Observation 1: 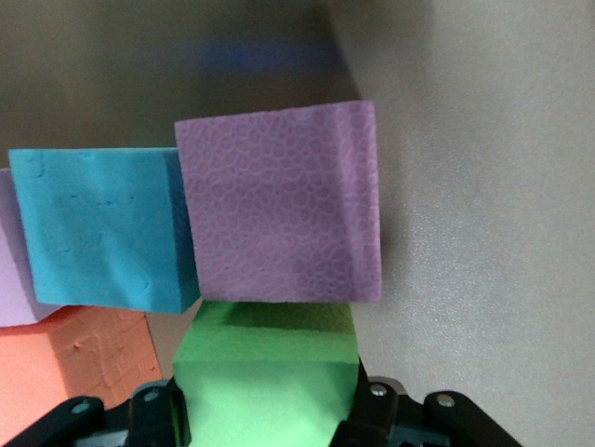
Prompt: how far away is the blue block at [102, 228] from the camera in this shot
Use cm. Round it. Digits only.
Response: 12

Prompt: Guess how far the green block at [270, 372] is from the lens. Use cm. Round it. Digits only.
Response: 11

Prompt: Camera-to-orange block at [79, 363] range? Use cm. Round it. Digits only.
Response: 15

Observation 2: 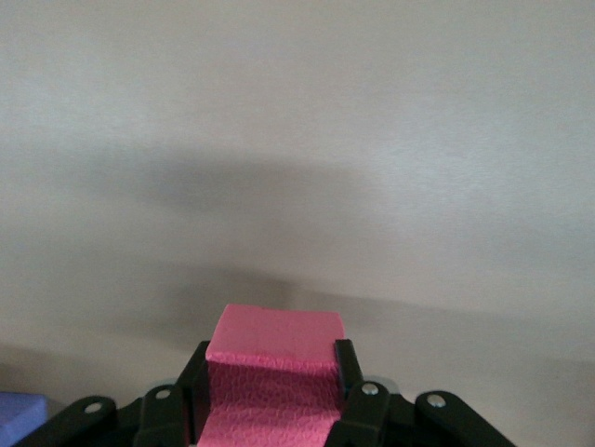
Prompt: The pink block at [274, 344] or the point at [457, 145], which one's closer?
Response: pink block at [274, 344]

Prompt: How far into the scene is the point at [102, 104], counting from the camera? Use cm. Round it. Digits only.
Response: 25

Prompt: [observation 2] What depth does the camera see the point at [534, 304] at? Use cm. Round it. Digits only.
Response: 24

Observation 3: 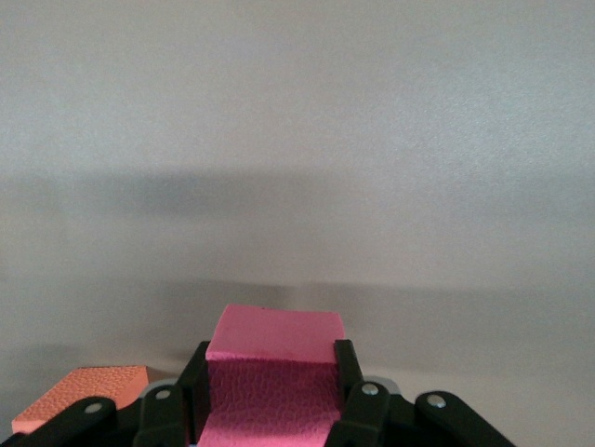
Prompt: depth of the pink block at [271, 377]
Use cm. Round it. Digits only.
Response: 14

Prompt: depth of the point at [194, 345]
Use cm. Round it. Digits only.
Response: 27

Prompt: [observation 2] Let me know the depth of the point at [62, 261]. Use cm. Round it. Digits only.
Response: 26

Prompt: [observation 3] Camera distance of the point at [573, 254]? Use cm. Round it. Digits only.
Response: 23

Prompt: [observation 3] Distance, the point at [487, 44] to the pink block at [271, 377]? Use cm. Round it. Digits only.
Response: 23

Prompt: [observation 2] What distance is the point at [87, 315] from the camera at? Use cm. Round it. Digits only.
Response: 27

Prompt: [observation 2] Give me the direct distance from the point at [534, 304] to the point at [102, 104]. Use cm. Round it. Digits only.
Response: 32

